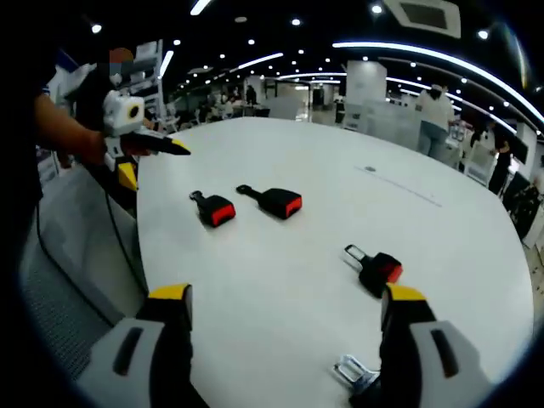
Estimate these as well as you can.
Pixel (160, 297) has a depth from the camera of 77 mm.
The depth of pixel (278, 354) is 133 mm.
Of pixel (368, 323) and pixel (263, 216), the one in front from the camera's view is pixel (368, 323).
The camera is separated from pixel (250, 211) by 332 mm.
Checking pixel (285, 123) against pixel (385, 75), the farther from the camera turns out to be pixel (385, 75).
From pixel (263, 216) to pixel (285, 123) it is 1079 mm.
